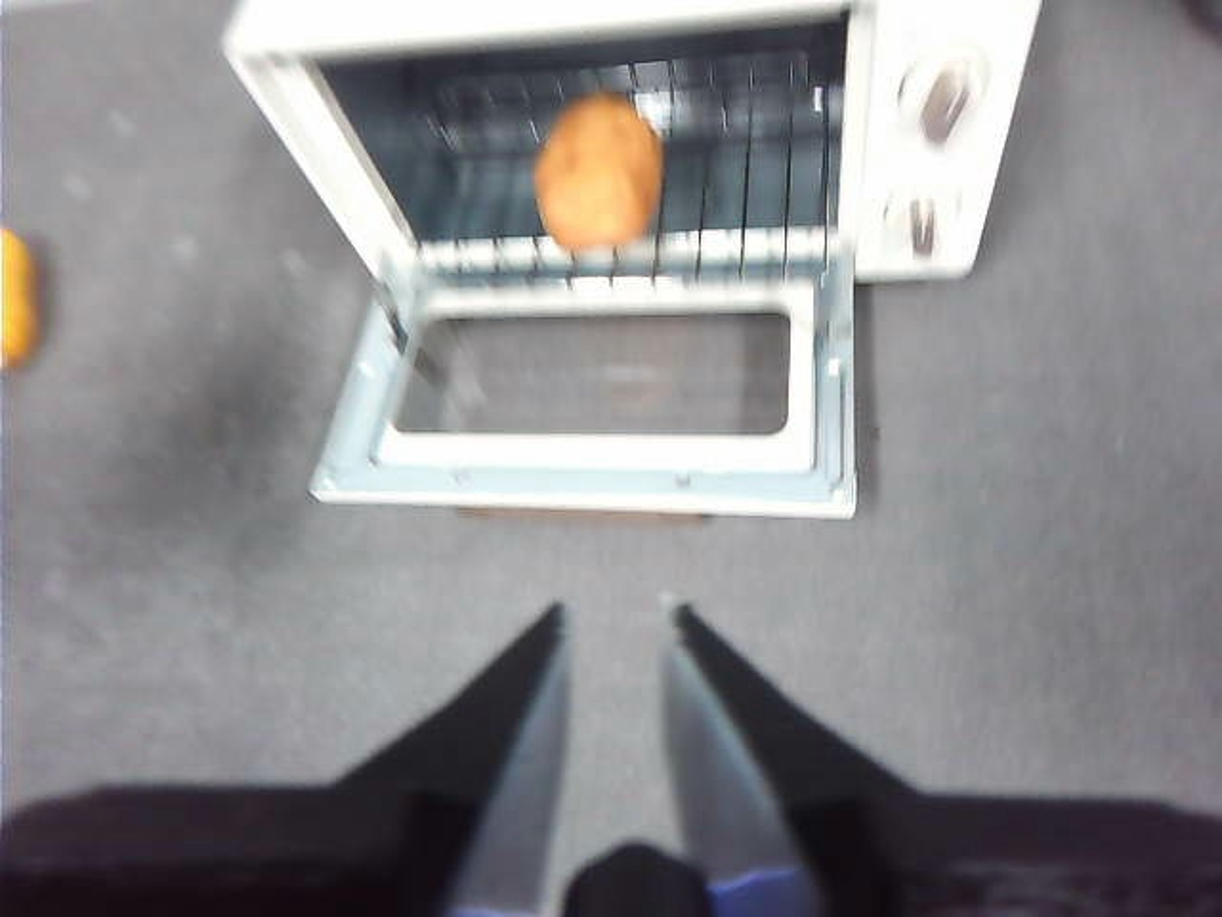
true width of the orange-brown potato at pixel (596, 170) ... 0.069 m
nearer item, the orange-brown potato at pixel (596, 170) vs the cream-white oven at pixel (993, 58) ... The cream-white oven
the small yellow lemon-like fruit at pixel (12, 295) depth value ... 0.614 m
